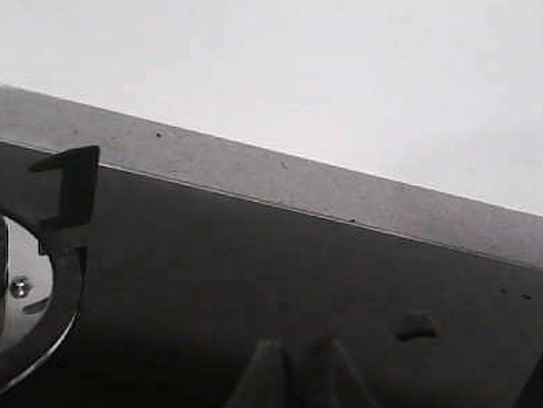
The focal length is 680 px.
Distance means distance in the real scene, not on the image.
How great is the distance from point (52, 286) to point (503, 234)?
1.124 ft

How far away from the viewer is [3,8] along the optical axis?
20.20 inches

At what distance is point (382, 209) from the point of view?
515mm

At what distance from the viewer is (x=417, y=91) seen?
20.72 inches

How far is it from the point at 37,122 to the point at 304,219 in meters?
0.209

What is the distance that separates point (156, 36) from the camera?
51.5cm

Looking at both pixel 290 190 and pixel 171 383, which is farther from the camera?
pixel 290 190

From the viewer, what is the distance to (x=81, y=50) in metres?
0.525

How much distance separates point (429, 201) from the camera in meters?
0.545

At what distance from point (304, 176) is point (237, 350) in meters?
0.213

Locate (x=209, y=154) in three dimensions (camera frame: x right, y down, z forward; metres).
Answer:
(-0.048, -0.038, 0.527)

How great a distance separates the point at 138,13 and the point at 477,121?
0.275 metres

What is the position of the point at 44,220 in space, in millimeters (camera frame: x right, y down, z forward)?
(-122, 9, 373)

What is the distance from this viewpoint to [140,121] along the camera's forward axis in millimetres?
547

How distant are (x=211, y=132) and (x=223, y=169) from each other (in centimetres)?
5.5

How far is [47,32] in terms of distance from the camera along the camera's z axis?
520mm

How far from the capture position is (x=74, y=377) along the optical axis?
0.309 m

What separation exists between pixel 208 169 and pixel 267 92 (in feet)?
0.266

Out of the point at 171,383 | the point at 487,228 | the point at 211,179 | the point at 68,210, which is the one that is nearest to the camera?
the point at 171,383

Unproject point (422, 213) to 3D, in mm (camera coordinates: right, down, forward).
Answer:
(118, 8, 523)

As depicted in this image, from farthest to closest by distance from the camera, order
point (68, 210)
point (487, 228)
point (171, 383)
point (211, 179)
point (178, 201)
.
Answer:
1. point (487, 228)
2. point (211, 179)
3. point (178, 201)
4. point (68, 210)
5. point (171, 383)

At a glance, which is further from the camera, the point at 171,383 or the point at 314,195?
the point at 314,195

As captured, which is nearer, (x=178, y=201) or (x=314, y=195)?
(x=178, y=201)
